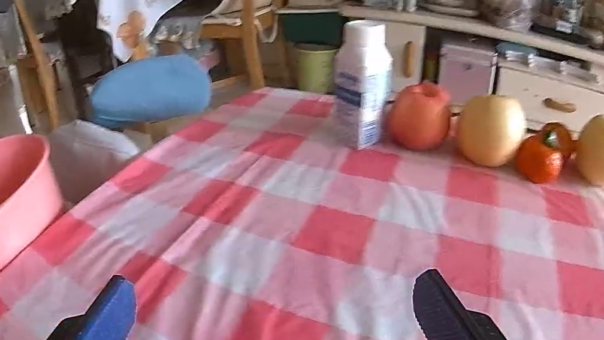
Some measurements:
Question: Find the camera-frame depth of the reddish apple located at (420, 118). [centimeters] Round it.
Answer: 36 centimeters

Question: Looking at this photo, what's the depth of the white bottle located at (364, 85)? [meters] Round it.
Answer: 0.35 meters

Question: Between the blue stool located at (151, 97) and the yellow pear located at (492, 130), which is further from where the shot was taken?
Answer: the blue stool

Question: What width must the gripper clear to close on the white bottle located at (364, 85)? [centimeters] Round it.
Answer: 6 centimeters

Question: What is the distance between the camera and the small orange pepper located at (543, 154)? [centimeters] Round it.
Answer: 30 centimeters

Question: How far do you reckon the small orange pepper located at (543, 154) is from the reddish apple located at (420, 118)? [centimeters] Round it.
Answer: 14 centimeters

